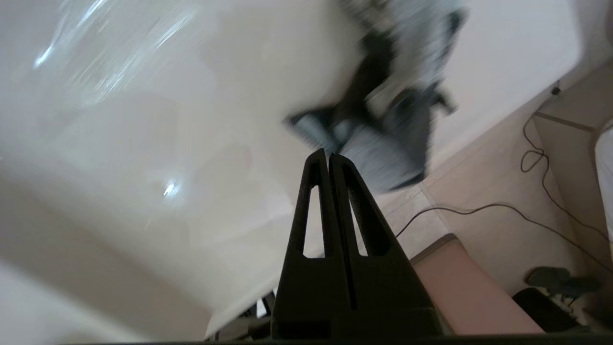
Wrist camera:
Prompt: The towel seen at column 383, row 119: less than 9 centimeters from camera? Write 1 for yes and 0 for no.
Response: 0

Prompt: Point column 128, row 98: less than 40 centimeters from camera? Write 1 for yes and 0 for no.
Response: 1

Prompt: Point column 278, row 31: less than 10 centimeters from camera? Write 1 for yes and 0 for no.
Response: 0

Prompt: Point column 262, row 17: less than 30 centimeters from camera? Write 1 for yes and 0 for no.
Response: 1

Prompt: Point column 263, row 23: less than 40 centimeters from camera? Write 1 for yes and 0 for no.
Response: 1

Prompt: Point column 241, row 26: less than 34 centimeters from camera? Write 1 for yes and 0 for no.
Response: 1

